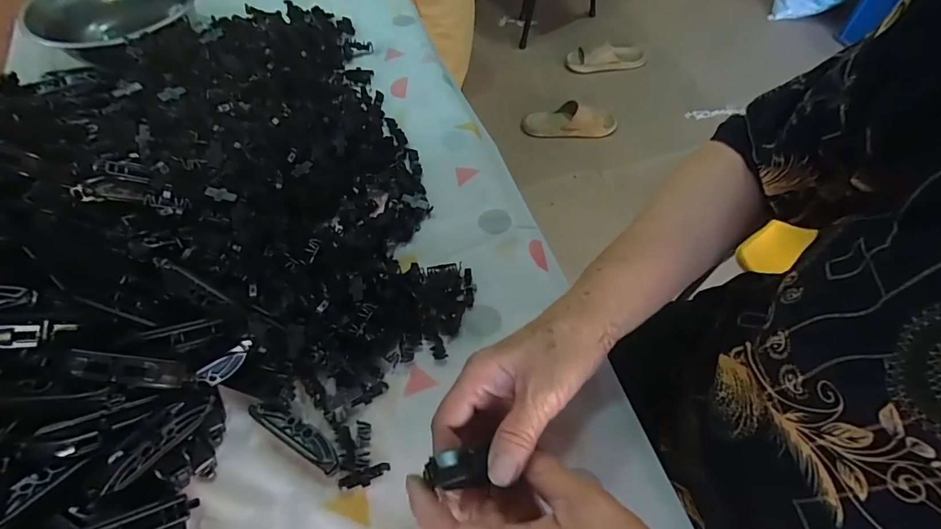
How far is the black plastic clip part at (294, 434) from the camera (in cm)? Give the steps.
Opposite edges: (251, 404), (338, 469)
Real size across the line of sight ≈ 7.9 cm
Size in the image = √((338 − 251)² + (469 − 404)²) = 109 px
Focal length ≈ 450 px
Depth = focal length × real size / size in the image = 450 × 7.9 / 109 = 32.6 cm
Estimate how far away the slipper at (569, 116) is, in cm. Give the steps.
Opposite edges: (521, 122), (617, 122)
Real size across the line of sight ≈ 29.3 cm
Size in the image = 617 − 521 = 96 px
Depth = focal length × real size / size in the image = 450 × 29.3 / 96 = 137.3 cm
